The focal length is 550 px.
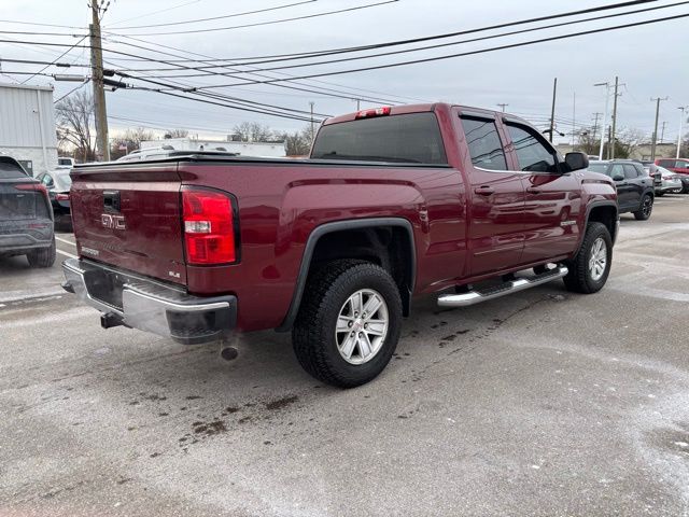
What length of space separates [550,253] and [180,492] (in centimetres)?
436

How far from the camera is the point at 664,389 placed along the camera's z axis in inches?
148

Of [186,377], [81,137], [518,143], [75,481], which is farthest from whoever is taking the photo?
[81,137]

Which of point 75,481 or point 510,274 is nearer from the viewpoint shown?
point 75,481

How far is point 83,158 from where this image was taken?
66.4 metres

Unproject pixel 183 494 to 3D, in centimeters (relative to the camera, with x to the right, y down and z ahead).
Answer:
(-76, 112, 259)

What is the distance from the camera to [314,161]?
11.1 feet

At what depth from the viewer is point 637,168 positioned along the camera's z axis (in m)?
15.9

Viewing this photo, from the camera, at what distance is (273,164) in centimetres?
312

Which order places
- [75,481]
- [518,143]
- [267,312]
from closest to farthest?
1. [75,481]
2. [267,312]
3. [518,143]

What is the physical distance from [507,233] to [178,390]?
304cm

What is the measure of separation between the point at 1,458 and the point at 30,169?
19.1 meters

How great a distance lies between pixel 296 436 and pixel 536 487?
4.27ft

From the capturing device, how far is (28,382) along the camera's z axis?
388cm

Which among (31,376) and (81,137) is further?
(81,137)

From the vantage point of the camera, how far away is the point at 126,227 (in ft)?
11.3

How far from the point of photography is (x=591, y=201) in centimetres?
612

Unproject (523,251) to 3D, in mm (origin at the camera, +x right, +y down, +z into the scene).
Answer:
(1697, -66, 5180)

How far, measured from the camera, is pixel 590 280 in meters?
6.38

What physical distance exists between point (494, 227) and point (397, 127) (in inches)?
47.4

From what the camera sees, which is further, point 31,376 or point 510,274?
point 510,274

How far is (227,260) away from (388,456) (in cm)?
136

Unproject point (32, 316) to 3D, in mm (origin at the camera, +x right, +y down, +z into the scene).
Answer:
(-3219, 595, 5648)
